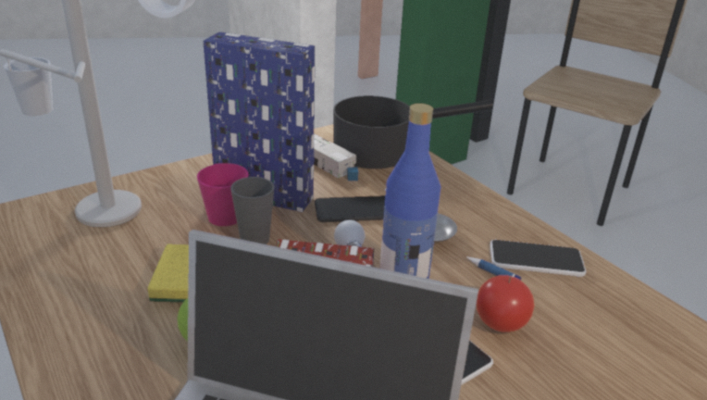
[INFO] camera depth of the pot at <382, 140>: 1283 mm
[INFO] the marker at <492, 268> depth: 1020 mm
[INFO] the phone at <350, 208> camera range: 1165 mm
